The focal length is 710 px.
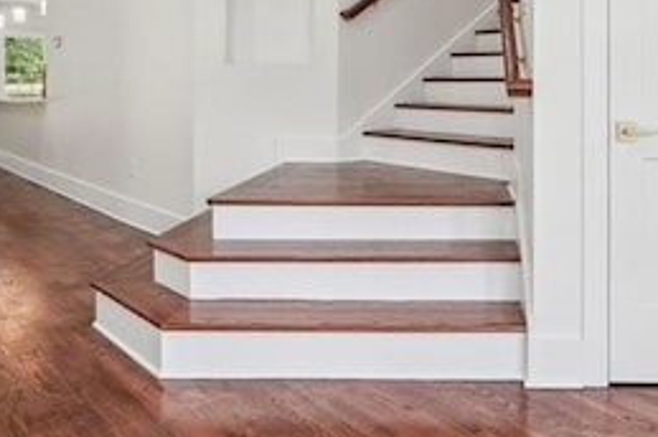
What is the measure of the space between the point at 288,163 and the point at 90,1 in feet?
9.23

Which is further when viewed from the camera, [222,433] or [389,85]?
[389,85]

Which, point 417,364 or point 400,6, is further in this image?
point 400,6

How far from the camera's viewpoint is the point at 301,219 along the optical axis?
329 centimetres

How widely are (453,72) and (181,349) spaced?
276 centimetres

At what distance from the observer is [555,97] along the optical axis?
2.49 metres

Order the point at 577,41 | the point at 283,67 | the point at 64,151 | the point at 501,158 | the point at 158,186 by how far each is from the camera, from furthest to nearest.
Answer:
the point at 64,151, the point at 158,186, the point at 283,67, the point at 501,158, the point at 577,41

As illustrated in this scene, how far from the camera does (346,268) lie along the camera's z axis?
3004 millimetres

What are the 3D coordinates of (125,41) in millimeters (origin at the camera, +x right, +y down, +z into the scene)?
(-1513, -1373, 5512)

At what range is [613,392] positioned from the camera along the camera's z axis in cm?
259

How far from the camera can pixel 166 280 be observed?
337 cm

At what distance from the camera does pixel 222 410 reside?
267 centimetres

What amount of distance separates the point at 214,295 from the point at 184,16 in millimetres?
2302

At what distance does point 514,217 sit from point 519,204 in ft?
0.49

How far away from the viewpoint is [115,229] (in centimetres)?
555

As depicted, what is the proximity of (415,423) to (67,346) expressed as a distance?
1.63 m

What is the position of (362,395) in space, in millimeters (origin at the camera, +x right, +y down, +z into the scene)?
(140, 605, 2693)

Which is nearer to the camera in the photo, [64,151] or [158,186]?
[158,186]

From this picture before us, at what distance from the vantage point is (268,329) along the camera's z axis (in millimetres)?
2829

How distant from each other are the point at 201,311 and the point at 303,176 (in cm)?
118

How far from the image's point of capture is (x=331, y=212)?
326 cm

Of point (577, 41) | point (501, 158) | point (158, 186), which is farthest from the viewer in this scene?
point (158, 186)

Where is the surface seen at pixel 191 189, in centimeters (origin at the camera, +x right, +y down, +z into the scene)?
(-84, -22, 473)
